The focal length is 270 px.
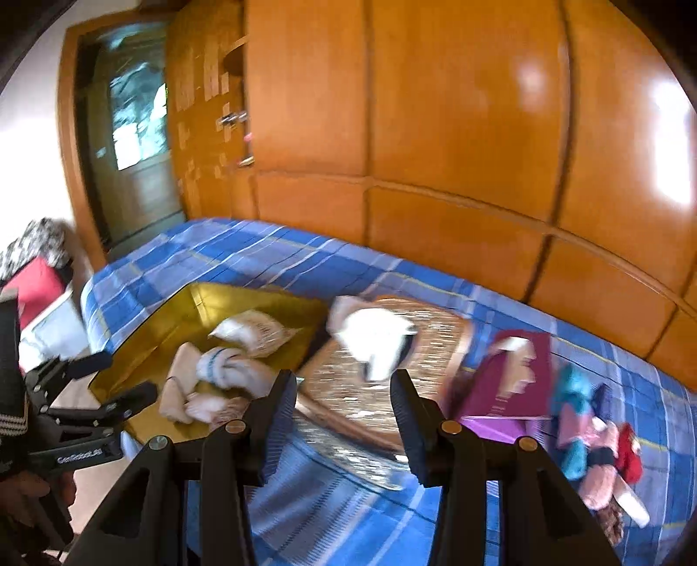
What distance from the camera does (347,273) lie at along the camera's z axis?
20.27 inches

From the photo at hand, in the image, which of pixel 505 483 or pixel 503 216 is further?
pixel 503 216

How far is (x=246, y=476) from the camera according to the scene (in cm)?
6.2

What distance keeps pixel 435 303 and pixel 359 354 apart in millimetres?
273

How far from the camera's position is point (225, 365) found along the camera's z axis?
0.943 feet

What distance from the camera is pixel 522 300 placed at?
0.47 m

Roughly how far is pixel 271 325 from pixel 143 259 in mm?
599

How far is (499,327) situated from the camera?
390 mm

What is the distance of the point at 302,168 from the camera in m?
0.60

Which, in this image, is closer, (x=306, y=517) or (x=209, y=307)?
(x=306, y=517)

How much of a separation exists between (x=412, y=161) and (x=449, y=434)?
50.5cm

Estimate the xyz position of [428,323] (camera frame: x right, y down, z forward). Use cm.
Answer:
(8.3, 1.8, 24.8)

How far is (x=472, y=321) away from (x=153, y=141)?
13.211 feet

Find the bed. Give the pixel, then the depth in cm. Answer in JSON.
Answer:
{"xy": [261, 257], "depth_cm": 58.3}

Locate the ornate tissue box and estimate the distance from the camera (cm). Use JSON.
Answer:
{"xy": [384, 370], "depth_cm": 20.1}

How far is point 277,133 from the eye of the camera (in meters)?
0.58

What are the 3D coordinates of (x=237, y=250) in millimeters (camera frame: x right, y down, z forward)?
(-260, -132, 620)

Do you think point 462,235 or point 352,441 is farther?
point 462,235

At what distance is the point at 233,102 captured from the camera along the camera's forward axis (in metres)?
1.01
